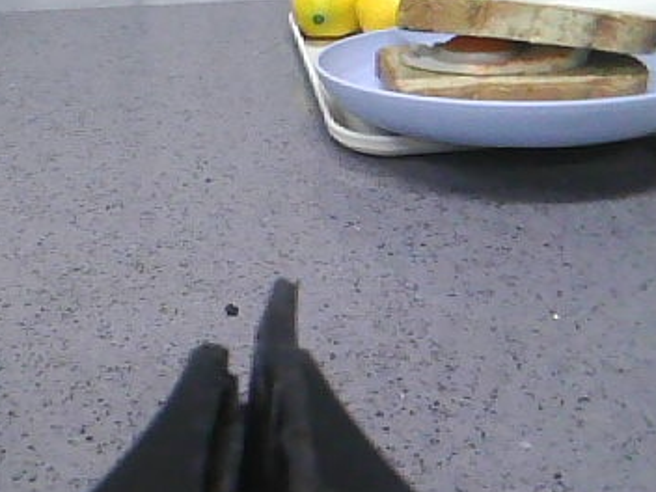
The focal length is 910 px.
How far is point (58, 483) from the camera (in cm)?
29.7
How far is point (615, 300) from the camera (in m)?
0.377
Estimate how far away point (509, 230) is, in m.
0.431
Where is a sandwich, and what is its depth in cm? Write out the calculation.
Pixel: (505, 49)
Edges: (416, 42), (642, 62)
Size in the image = √((642 − 416)² + (62 − 42)²) = 227 px
Physical size ≈ 13.6 cm
Depth = focal length × physical size / size in the image = 910 × 13.6 / 227 = 54.5 cm
